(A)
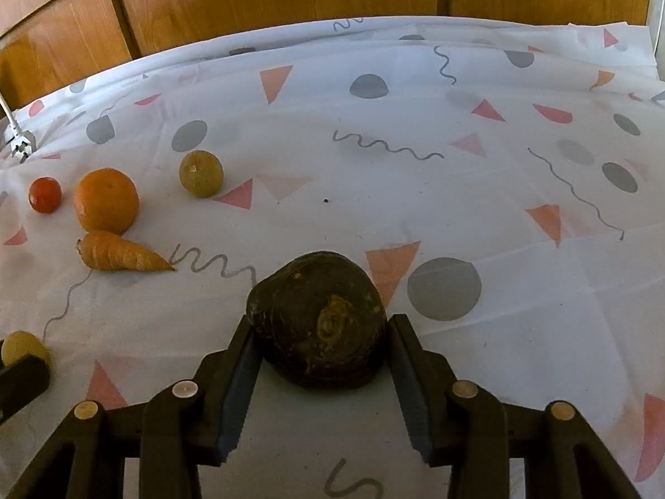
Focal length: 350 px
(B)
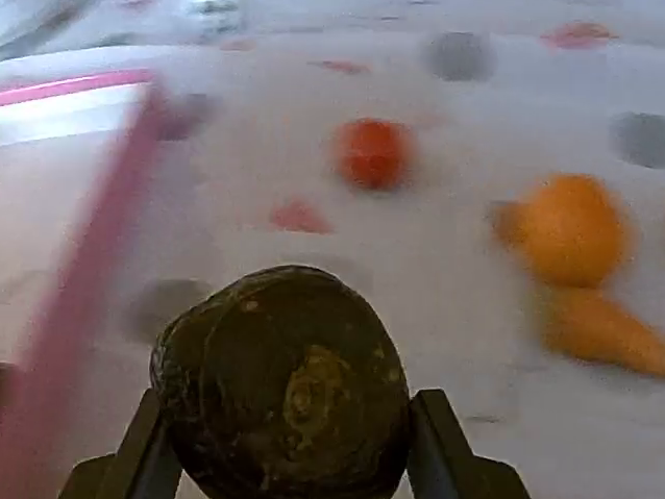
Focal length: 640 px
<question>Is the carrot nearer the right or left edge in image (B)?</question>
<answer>right</answer>
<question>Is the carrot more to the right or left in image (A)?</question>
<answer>left</answer>
